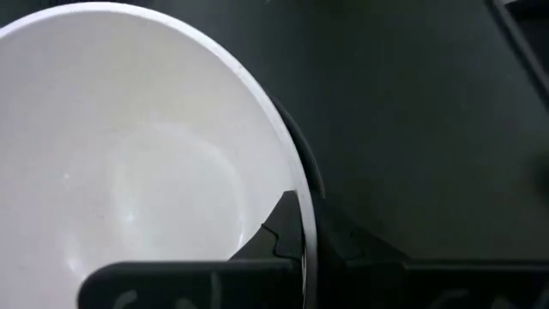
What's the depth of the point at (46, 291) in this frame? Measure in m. Estimated at 0.127 m.
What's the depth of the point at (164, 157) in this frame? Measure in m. Estimated at 0.139 m.
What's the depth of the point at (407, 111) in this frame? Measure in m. Estimated at 0.186 m.
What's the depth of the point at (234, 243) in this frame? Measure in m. Estimated at 0.134 m.
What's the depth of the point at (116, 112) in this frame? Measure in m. Estimated at 0.131 m.
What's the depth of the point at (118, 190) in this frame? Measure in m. Estimated at 0.142 m.
